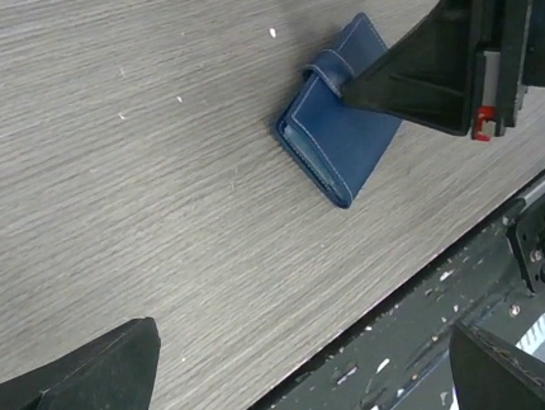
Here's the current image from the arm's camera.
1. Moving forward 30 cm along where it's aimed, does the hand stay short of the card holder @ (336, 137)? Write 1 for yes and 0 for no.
0
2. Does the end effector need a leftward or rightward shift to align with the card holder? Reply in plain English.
Looks like right.
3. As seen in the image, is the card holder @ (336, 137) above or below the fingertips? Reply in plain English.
The card holder @ (336, 137) appears above the fingertips in the image.
